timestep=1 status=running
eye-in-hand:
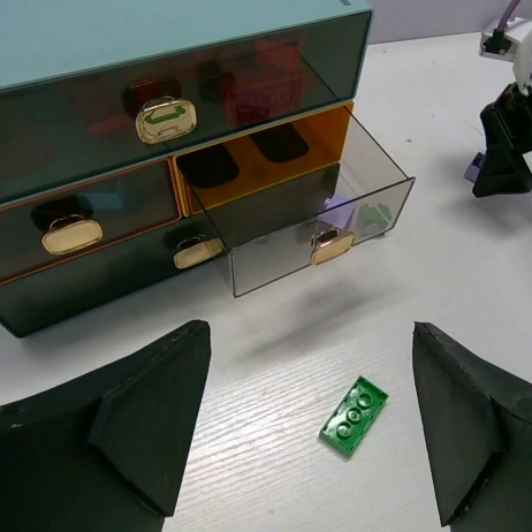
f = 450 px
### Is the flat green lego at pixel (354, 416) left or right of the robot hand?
right

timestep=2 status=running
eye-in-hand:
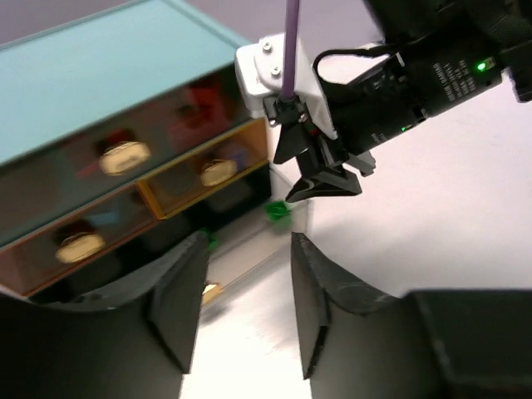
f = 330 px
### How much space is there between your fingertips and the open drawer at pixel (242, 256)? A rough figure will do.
30 centimetres

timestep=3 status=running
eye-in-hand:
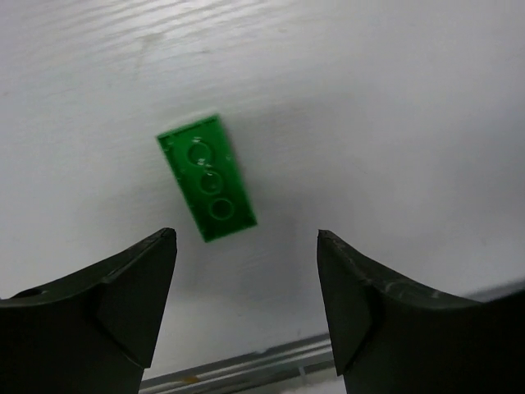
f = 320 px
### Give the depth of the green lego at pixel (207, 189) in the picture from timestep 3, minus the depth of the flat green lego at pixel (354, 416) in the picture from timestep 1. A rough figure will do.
-22 centimetres

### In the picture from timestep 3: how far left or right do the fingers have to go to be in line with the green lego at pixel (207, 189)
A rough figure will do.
2 centimetres left

